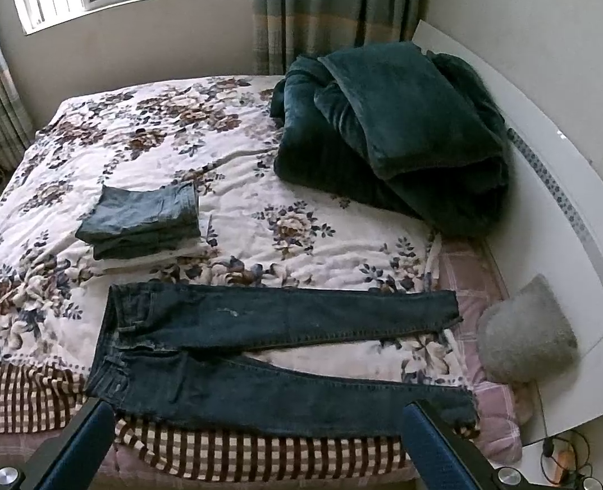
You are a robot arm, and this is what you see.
Prompt: Nearer to camera: the point at (470, 319), or the point at (218, 28)?
Response: The point at (470, 319)

Prompt: Which sits in front relative to the camera, the point at (85, 175) or the point at (163, 433)?
Response: The point at (163, 433)

Prompt: Which one is less deep in the scene, the point at (419, 283) or the point at (261, 472)?
Response: The point at (261, 472)

Prompt: The point at (406, 165) — depth?
Response: 88.2 centimetres

